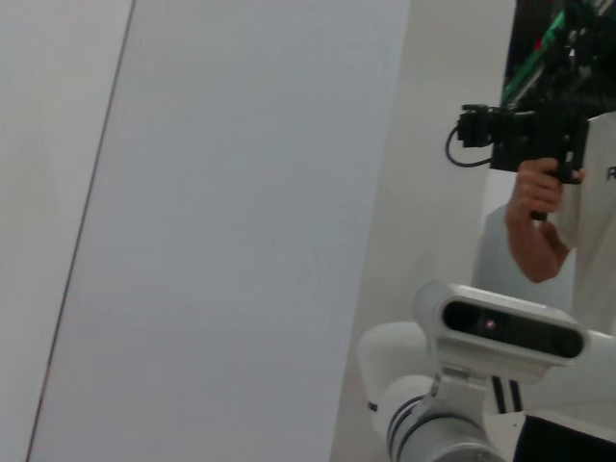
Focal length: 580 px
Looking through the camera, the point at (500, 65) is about 1559 millimetres away.
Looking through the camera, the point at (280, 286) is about 807 millimetres away.
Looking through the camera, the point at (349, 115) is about 842 millimetres away.
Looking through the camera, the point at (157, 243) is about 817 millimetres away.
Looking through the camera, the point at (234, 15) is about 863 millimetres away.
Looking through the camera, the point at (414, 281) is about 1471 millimetres away.
